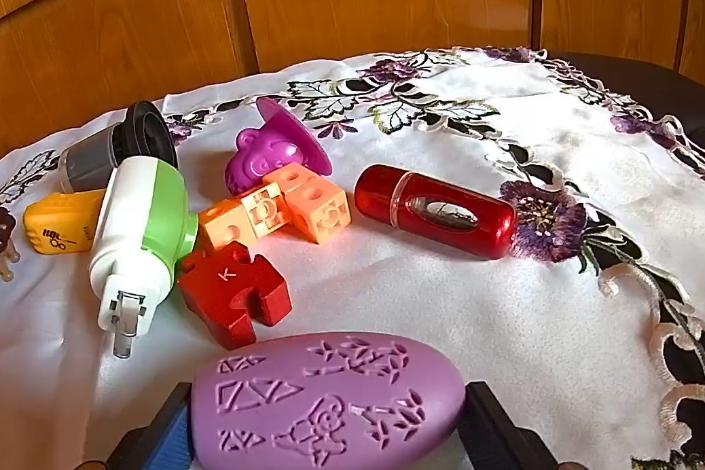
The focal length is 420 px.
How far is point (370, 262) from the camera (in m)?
0.17
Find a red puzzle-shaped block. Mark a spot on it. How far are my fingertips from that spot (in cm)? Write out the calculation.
Where the fingertips would meet: at (333, 389), depth ≈ 12.9 cm
Red puzzle-shaped block: at (234, 293), depth ≈ 14.5 cm
Ahead = object depth − fingertip depth = 14.5 − 12.9 = 1.6 cm
Right of the fingertips ≈ -3.5 cm
Down from the fingertips ≈ -3.0 cm
Distance = √(ahead² + right² + down²) = √(1.6² + (-3.5)² + (-3.0)²) = 4.9 cm
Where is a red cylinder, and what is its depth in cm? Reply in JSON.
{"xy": [435, 212], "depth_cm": 16.6}
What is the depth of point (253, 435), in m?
0.09
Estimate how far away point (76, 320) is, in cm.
15.9
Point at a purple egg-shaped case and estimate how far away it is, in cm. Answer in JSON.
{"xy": [329, 422], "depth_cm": 9.4}
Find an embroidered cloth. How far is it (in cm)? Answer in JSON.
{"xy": [577, 317], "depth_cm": 13.5}
